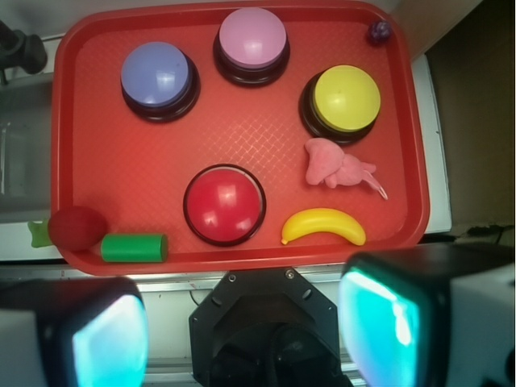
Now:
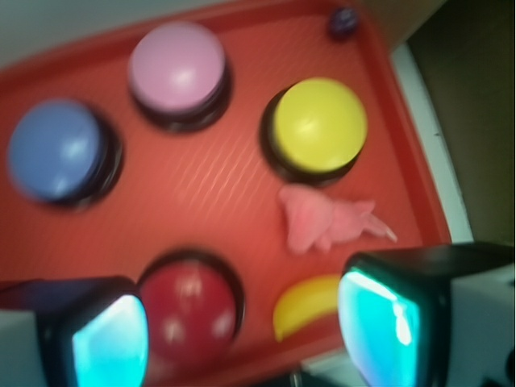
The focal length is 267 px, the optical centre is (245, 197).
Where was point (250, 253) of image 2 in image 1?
[275, 182]
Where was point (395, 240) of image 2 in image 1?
[386, 199]
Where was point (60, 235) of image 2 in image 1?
[140, 140]
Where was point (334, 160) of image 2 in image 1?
[351, 125]
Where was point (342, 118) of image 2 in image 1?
[362, 95]
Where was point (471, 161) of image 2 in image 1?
[458, 154]
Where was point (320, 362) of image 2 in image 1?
[310, 277]
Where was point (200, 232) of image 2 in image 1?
[242, 159]
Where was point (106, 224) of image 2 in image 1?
[176, 139]
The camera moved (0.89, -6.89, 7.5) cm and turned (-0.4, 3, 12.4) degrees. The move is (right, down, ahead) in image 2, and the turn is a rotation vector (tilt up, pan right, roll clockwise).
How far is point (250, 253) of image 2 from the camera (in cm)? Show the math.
Same point in image 1: (275, 182)
Lens distortion: small
Corrected for the turn = (275, 182) rotated by (0.4, -3, -12.4) degrees = (257, 176)
Shift in y = 176 - 253 = -77 px
Pixels from centre = 176 - 197 = -21 px
Depth = (focal length * move down - pixels from centre * move ahead) / shift = (267 * (-6.89) - (-21) * 7.5) / (-77) = (-1839.63 - (-157.5)) / (-77) = -1682.13 / (-77) = 21.8 cm
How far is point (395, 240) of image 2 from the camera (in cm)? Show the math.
Same point in image 1: (386, 199)
Lens distortion: small
Corrected for the turn = (386, 199) rotated by (0.4, -3, -12.4) degrees = (366, 169)
Shift in y = 169 - 240 = -71 px
Pixels from centre = 169 - 197 = -28 px
Depth = (focal length * move down - pixels from centre * move ahead) / shift = (267 * (-6.89) - (-28) * 7.5) / (-71) = (-1839.63 - (-210)) / (-71) = -1629.63 / (-71) = 23.0 cm
